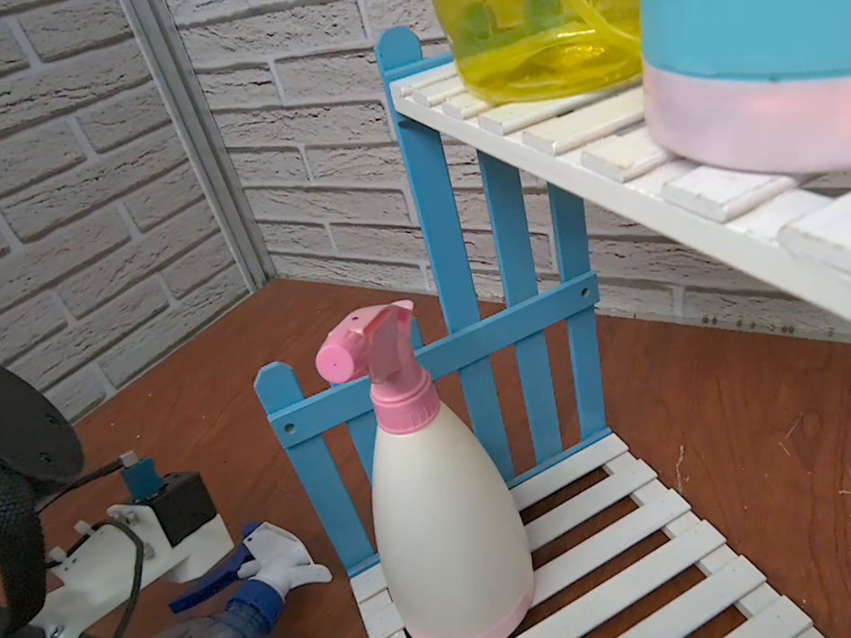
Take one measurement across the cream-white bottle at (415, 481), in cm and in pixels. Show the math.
Real size ≈ 6.3 cm
Endpoints: (373, 495), (490, 458)
Size in the image = √((490 − 373)² + (495 − 458)²) = 123 px
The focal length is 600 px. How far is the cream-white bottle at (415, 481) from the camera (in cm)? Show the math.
Depth = focal length × real size / size in the image = 600 × 6.3 / 123 = 30.7 cm
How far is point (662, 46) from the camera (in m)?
0.128
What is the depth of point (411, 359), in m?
0.285
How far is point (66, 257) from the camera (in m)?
0.687
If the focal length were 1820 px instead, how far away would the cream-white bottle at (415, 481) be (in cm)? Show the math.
Depth = focal length × real size / size in the image = 1820 × 6.3 / 123 = 93.2 cm
